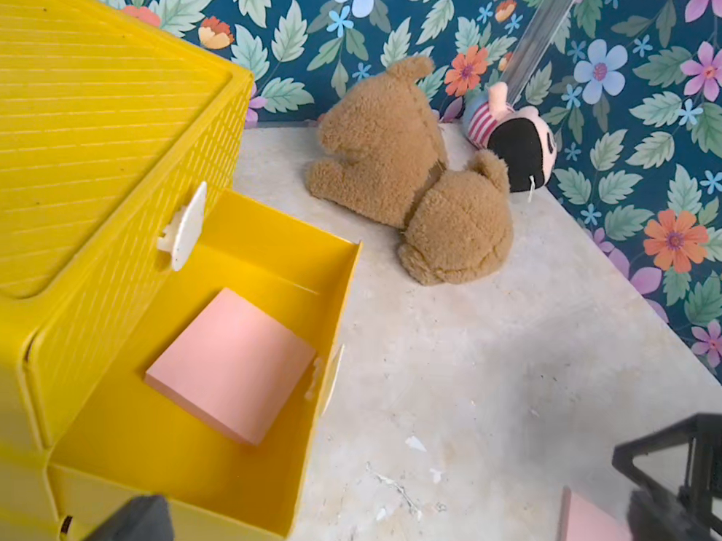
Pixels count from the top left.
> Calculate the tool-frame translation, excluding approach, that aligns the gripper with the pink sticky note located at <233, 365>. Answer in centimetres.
10.8 centimetres to the left / 11.3 centimetres down
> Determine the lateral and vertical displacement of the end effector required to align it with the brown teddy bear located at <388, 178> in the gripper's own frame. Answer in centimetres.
1.9 centimetres to the left / 8.5 centimetres down
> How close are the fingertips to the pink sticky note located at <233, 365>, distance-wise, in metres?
0.236 metres
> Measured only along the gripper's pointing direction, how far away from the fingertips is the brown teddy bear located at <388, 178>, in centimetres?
42.1 centimetres
